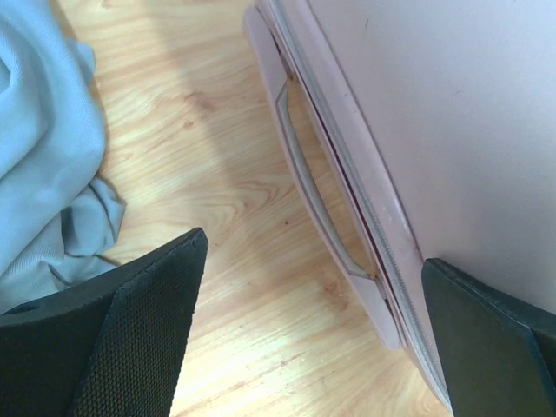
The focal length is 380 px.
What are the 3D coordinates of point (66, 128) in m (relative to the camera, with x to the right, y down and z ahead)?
(-0.145, -0.055, 0.274)

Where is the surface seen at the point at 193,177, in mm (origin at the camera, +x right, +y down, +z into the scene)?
(-63, -23, 293)

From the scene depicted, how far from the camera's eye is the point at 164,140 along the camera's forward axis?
292mm

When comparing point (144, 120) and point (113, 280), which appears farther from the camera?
point (144, 120)

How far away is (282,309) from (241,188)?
3.95 inches

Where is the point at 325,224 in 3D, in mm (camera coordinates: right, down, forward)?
(28, 9, 218)

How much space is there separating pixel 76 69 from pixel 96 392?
25.2cm

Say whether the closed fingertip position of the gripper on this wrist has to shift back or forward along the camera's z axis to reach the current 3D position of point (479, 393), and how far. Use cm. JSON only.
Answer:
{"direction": "back", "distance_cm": 5.5}

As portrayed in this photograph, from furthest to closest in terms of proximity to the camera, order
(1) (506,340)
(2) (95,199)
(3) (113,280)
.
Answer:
(2) (95,199)
(3) (113,280)
(1) (506,340)

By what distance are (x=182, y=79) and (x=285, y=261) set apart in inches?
6.26

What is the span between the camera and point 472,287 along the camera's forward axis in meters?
0.101

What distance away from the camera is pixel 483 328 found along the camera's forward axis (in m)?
0.091

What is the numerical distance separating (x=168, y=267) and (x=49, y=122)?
0.682 feet

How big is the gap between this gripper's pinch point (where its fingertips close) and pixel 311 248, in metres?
0.148

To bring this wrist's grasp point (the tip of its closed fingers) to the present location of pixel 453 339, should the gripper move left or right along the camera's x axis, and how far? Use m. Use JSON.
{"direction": "right", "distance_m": 0.040}

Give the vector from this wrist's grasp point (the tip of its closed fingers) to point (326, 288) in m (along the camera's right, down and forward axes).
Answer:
(0.024, 0.044, 0.148)

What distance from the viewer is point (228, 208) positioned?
29.4 cm

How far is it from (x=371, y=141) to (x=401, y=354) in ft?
0.722

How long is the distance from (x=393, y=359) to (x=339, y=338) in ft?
0.161

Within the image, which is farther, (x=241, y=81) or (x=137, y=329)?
(x=241, y=81)

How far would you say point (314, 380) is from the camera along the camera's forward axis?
29.7cm

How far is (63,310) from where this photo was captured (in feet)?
0.252

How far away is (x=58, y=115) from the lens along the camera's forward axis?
0.274m

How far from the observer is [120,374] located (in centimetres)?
9.0

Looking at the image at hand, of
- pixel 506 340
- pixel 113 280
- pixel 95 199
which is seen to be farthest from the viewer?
pixel 95 199

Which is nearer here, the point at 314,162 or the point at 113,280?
the point at 113,280

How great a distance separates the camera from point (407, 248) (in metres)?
0.151
